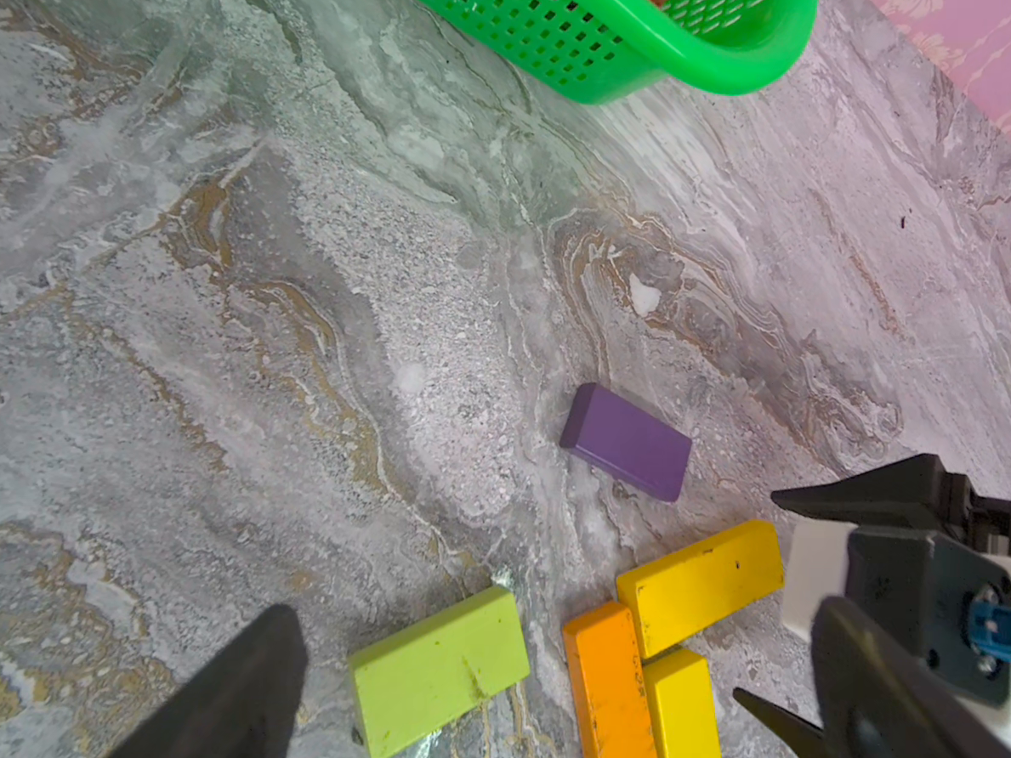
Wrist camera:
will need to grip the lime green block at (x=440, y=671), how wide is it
3.4 cm.

